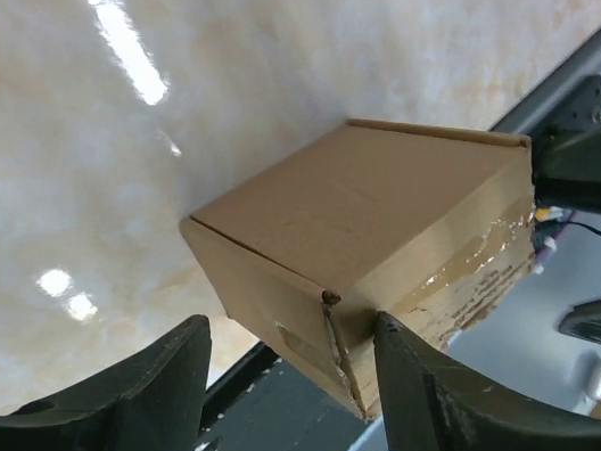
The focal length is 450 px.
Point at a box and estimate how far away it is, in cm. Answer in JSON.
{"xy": [401, 219], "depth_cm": 15.4}
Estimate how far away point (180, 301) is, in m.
0.216
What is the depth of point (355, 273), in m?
0.137
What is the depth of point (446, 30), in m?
0.270
